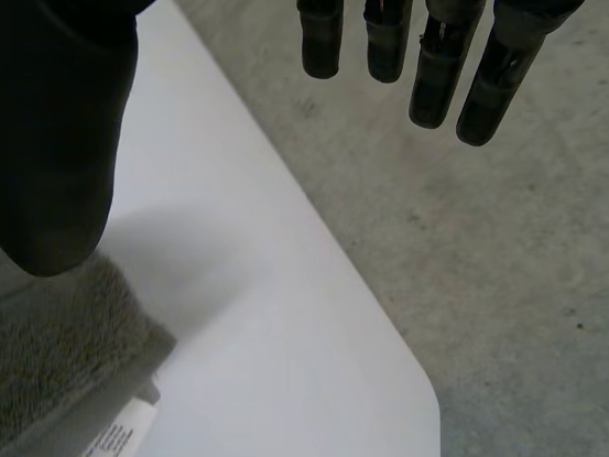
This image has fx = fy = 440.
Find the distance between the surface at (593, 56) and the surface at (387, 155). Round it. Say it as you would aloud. Ten inches
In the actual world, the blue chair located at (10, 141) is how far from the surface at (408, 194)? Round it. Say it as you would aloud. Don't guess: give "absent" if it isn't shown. absent
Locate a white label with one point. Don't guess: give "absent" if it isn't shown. (109, 454)
